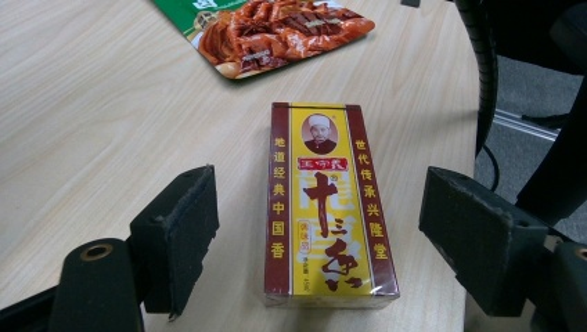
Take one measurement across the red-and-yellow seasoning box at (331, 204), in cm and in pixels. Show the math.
Physical size ~ 5.7 cm
Edges: (267, 204), (381, 204)
Size in pixels = 381 - 267 = 114 px
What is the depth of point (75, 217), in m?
0.165
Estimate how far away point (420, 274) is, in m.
0.159
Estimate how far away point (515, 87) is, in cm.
128.3
